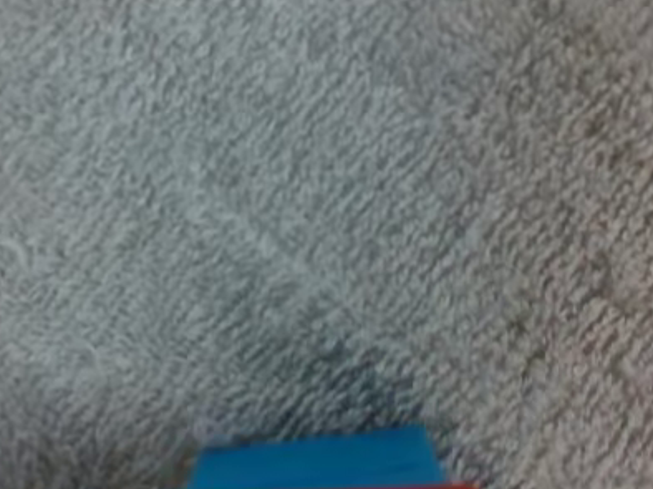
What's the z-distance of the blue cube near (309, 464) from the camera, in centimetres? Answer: That's 16 cm.
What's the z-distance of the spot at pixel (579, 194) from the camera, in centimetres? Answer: That's 18 cm.
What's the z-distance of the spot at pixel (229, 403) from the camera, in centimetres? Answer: That's 17 cm.
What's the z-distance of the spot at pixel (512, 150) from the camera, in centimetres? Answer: That's 18 cm.
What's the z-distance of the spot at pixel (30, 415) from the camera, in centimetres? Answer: That's 17 cm.
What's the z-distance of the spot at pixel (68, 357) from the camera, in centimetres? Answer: That's 17 cm.
